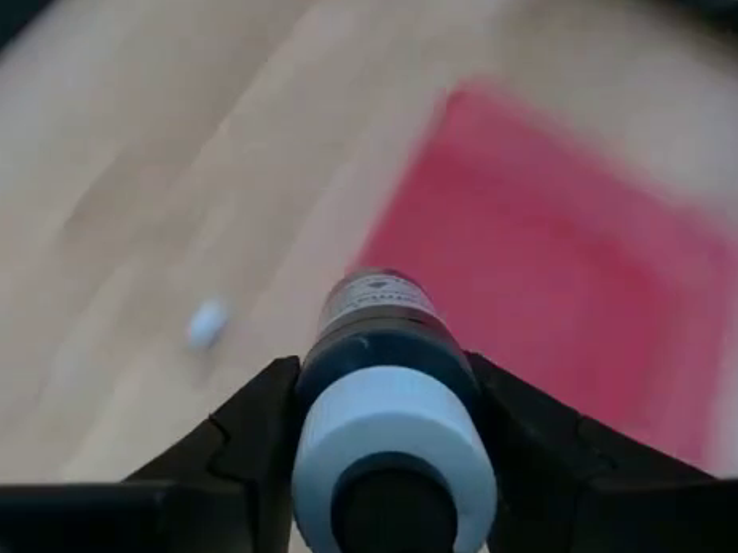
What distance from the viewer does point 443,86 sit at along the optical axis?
0.451 meters

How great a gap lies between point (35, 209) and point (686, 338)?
0.506m

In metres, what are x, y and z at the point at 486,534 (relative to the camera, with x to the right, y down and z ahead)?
(0.016, 0.035, 0.071)

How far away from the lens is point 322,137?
15.98 inches

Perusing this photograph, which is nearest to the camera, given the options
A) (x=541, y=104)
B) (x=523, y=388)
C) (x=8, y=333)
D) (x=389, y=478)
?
(x=389, y=478)

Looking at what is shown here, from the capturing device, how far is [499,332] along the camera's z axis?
0.399 m

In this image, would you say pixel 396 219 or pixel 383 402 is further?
pixel 396 219

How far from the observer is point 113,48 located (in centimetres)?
37.9

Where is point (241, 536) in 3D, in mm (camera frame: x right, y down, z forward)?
(-14, 29, 56)

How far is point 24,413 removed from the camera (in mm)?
298

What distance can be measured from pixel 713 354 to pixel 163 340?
1.332 ft

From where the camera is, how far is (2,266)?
0.317 m

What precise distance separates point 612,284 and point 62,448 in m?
0.422

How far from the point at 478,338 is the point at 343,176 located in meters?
0.161

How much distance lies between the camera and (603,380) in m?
0.411

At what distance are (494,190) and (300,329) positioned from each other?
19.9 cm

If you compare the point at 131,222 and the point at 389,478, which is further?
the point at 131,222

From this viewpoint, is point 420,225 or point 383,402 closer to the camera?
point 383,402

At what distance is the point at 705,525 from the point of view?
4.5 cm

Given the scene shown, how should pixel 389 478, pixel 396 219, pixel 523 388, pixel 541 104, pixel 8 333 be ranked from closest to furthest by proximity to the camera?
pixel 389 478 < pixel 523 388 < pixel 8 333 < pixel 396 219 < pixel 541 104

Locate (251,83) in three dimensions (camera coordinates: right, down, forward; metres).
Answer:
(-0.094, -0.153, 0.402)

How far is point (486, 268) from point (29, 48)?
384mm

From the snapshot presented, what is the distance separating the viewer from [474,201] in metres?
0.425
